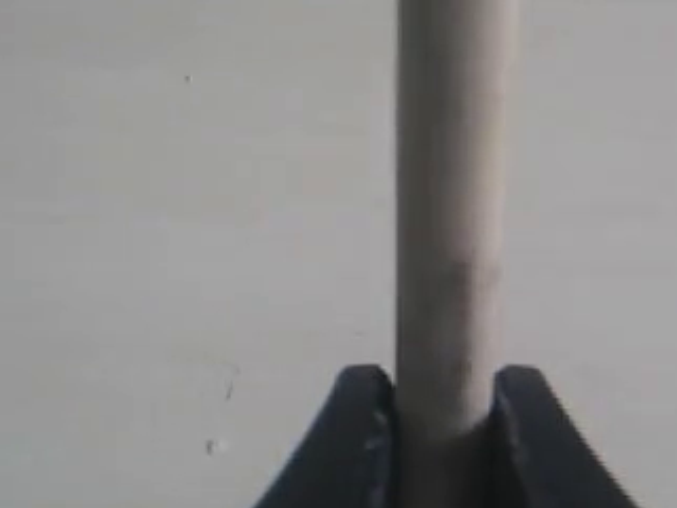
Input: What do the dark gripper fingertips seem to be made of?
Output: Rubber or soft plastic
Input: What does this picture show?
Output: A long, pale grey, rod-like object stands out against a light surface, with two dark gripper fingertips on either side of its lower part.
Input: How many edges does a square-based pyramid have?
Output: A square-based pyramid has eight edges.
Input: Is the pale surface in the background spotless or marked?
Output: It is marked with a few small dark specks.
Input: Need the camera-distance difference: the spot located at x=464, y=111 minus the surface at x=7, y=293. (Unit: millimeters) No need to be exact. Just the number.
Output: -267
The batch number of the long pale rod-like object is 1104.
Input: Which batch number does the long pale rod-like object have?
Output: 1104
